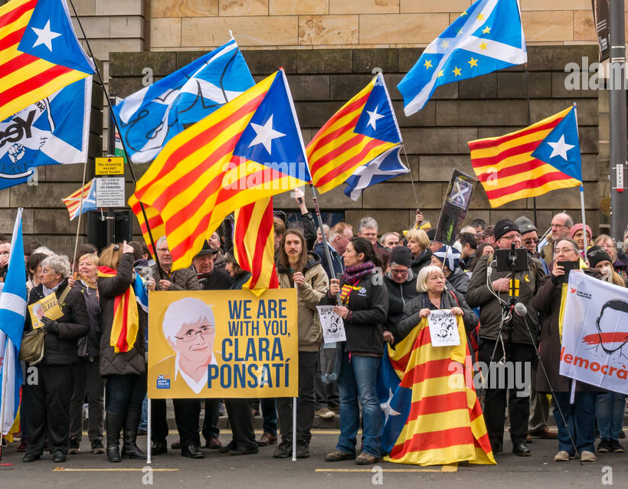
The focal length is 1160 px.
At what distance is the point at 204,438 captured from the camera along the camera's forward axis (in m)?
11.7

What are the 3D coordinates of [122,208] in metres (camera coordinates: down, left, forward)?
(-0.53, 2.86, 17.23)

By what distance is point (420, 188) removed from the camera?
18.9 m

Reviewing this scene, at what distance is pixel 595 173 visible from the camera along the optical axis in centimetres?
1874

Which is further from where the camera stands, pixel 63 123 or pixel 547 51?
pixel 547 51

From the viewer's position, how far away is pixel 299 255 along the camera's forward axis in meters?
10.6

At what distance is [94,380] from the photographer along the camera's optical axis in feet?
36.3

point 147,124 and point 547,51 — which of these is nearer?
point 147,124

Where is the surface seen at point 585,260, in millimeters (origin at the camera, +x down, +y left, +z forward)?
(157, -2615, 11367)

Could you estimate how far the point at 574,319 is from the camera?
10436 millimetres

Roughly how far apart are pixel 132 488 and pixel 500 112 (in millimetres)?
11498

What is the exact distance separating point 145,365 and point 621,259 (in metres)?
5.07

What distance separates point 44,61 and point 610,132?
23.1 feet

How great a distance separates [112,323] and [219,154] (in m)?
1.95

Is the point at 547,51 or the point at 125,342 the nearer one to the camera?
the point at 125,342

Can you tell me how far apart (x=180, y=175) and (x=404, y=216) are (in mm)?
9329

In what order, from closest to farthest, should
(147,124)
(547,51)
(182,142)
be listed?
(182,142)
(147,124)
(547,51)

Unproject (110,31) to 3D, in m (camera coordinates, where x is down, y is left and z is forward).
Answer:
(-3.83, 3.66, 20.75)

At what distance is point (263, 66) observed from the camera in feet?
62.3

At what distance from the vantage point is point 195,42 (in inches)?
817

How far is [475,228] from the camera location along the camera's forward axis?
600 inches

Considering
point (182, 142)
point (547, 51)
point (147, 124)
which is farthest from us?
point (547, 51)

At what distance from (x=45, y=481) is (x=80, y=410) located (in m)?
1.85
